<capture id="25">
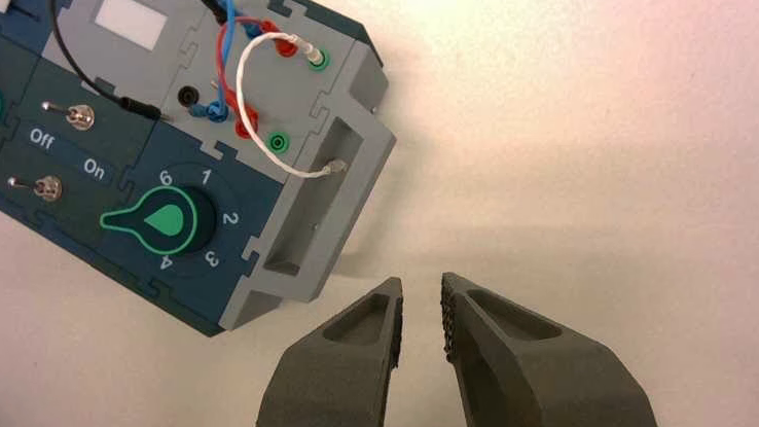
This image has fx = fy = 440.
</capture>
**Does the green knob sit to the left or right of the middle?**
left

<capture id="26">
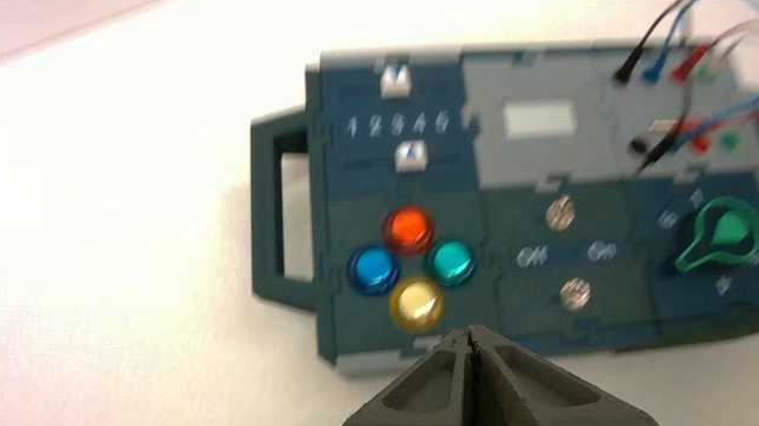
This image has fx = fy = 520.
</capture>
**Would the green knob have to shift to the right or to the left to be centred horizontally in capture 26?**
left

